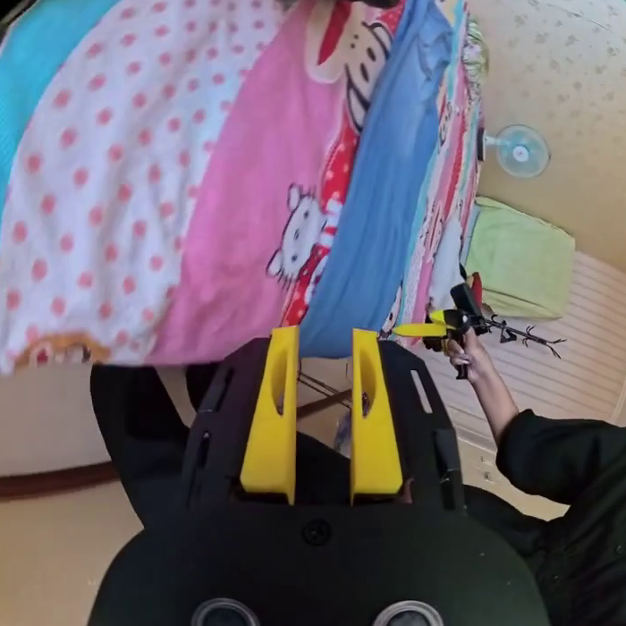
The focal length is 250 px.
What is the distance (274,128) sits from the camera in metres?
0.166

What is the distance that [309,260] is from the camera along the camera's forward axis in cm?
25.1

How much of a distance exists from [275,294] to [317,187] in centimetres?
10.9

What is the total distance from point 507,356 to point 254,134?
253.0 cm

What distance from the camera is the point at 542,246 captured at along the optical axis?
1.582m

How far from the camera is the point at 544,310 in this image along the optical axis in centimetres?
159.3

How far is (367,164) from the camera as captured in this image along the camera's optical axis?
26.2 centimetres

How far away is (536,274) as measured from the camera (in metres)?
1.621

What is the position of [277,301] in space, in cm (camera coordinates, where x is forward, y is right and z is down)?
(24.0, -3.4, -1.1)

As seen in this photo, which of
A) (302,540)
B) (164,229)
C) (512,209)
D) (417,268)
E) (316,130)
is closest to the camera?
(302,540)

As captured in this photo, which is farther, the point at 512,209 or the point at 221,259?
the point at 512,209

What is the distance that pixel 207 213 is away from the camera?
0.509ft

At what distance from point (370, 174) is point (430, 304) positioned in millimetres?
555

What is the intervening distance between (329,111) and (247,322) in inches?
8.52

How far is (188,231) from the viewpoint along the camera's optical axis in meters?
0.150

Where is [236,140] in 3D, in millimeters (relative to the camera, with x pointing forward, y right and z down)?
(149, -54, -120)

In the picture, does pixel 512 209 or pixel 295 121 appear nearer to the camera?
pixel 295 121

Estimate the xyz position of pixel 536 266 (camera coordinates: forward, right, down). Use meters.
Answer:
(1.619, 1.902, -0.447)

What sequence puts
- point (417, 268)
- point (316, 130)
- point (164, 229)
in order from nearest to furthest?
point (164, 229), point (316, 130), point (417, 268)

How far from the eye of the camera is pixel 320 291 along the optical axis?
0.914 ft

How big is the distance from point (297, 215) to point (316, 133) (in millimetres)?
80

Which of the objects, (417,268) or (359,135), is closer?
(359,135)

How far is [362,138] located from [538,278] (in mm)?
2323
